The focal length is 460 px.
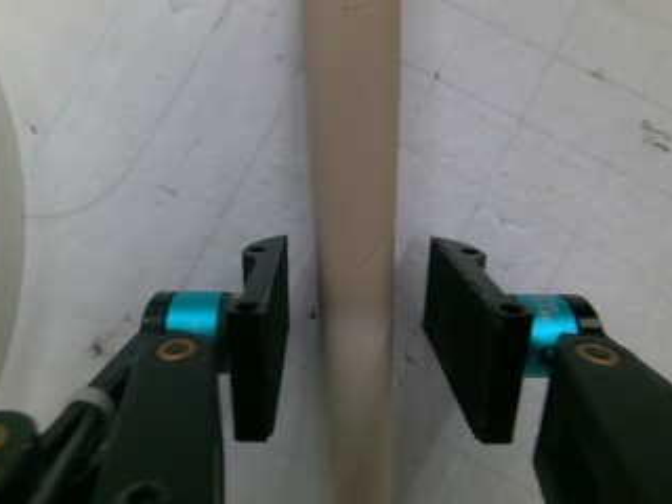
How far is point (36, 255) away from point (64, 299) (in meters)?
0.013

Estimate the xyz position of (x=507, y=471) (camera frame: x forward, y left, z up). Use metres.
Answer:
(0.107, -0.040, -0.051)

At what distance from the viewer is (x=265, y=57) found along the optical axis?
114 millimetres

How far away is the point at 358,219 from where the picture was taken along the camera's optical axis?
8.3 cm

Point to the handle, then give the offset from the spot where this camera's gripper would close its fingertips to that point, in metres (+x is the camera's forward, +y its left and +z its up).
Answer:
(353, 158), offset (-0.030, 0.001, 0.025)

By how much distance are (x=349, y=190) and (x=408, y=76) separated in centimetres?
4.8

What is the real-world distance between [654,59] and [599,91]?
0.053 ft

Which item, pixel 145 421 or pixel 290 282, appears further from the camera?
pixel 290 282

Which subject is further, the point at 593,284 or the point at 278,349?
the point at 593,284

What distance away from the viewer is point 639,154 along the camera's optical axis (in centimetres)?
11.5

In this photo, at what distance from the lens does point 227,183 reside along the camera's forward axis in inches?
4.36

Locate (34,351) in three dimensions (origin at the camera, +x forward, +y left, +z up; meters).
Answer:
(0.106, 0.072, -0.024)

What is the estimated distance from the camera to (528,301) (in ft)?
0.240

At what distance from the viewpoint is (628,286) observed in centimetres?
11.2

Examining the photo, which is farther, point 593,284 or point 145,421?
point 593,284

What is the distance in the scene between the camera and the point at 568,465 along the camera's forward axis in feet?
0.206

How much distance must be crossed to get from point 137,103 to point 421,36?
7.3cm

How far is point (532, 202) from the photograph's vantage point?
0.371 feet
